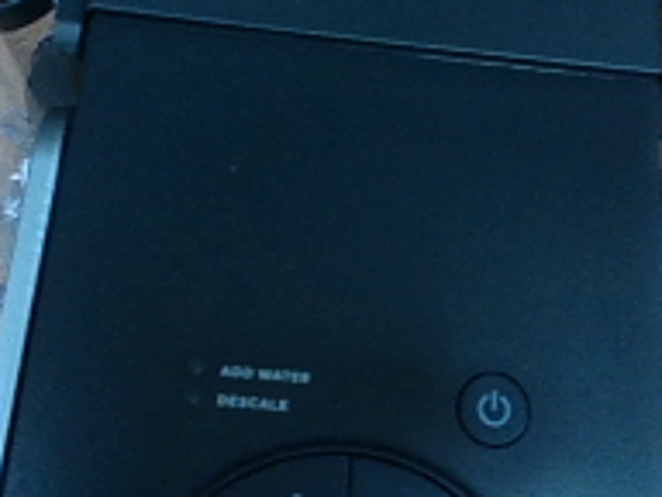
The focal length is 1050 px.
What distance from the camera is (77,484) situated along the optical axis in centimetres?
17.1

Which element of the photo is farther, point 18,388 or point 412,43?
point 412,43

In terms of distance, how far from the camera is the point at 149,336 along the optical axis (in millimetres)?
178

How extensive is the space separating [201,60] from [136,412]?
0.064 meters

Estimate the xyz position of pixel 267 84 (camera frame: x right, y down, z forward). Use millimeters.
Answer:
(-12, -30, 192)

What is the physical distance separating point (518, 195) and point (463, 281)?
20 mm

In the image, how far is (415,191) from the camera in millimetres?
189

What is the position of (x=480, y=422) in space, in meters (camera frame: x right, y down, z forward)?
(0.025, 0.029, 0.178)

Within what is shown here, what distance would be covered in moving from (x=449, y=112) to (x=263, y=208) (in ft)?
0.129

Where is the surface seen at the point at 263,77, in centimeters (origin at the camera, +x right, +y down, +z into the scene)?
(-1.2, -3.1, 19.2)

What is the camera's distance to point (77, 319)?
17.8 centimetres

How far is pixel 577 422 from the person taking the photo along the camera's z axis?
17.9 centimetres

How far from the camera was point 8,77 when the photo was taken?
24.9 cm

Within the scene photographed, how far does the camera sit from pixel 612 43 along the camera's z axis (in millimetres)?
200

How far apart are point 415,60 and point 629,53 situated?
1.64 inches

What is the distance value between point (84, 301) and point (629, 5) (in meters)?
0.117

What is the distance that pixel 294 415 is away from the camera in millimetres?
176

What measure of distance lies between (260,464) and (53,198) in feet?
0.189

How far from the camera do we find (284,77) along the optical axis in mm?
193

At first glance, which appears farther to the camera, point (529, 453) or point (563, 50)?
point (563, 50)
